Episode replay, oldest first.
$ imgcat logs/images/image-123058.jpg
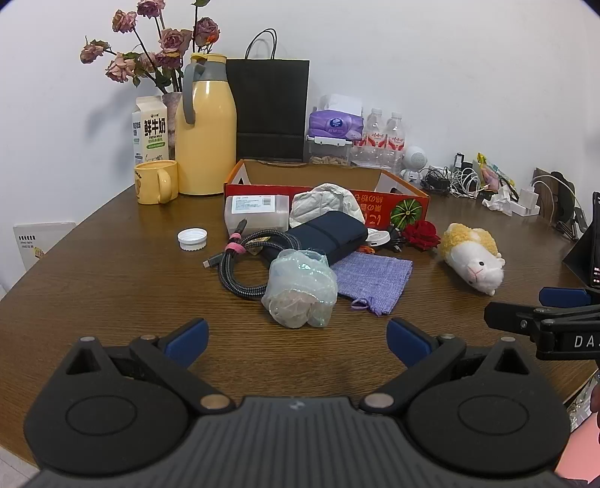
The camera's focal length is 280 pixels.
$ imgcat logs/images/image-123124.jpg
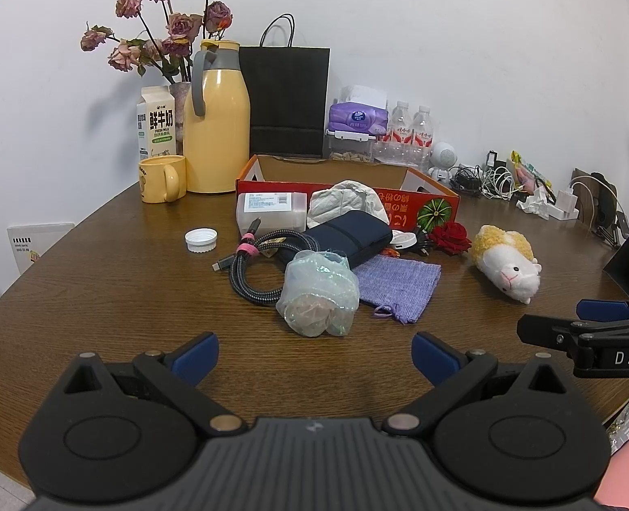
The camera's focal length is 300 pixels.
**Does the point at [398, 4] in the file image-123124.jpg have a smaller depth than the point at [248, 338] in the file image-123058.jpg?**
no

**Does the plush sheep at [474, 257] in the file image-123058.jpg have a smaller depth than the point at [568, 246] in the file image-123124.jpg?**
yes

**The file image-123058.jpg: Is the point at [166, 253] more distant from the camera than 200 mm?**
yes

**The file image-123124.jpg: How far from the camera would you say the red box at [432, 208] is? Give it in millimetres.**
420

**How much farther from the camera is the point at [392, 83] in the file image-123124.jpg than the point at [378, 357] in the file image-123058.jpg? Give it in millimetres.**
509

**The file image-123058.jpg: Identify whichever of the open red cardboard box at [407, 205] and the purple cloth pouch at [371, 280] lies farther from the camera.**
open red cardboard box

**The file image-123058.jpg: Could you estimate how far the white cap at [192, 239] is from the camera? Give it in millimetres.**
345

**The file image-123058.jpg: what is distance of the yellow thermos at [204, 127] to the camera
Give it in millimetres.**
503

